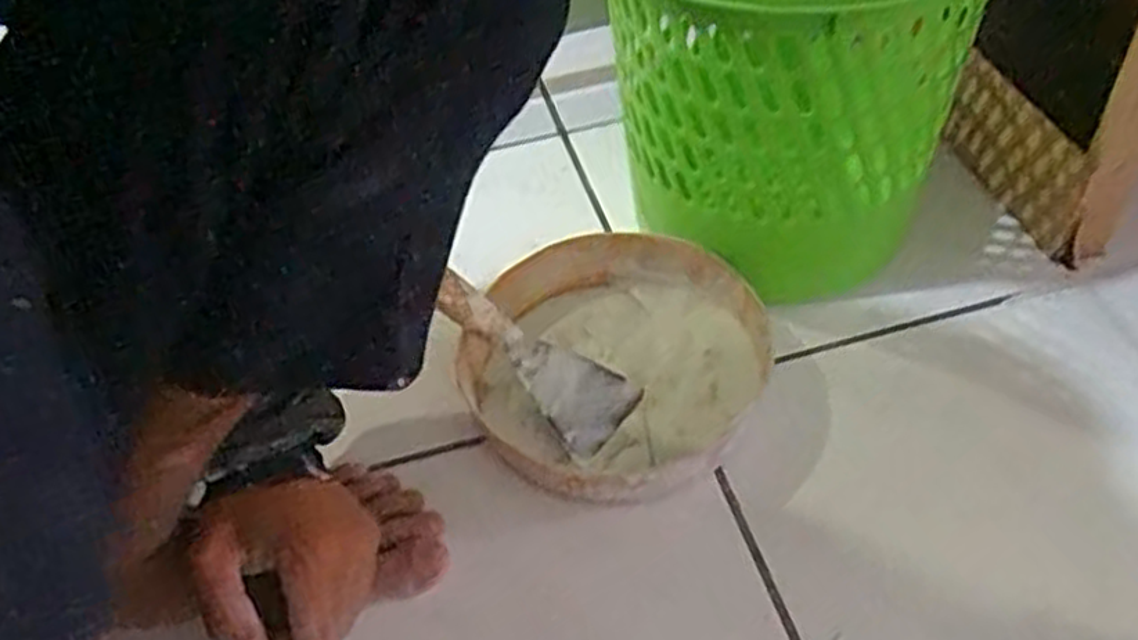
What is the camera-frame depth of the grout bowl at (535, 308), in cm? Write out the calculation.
Opposite edges: (454, 366), (772, 366)
Actual size across the line of sight ≈ 21.4 cm
Size in the image = 772 − 454 = 318 px
Focal length ≈ 970 px
Distance = focal length × actual size ÷ size in the image = 970 × 21.4 ÷ 318 = 65.3 cm
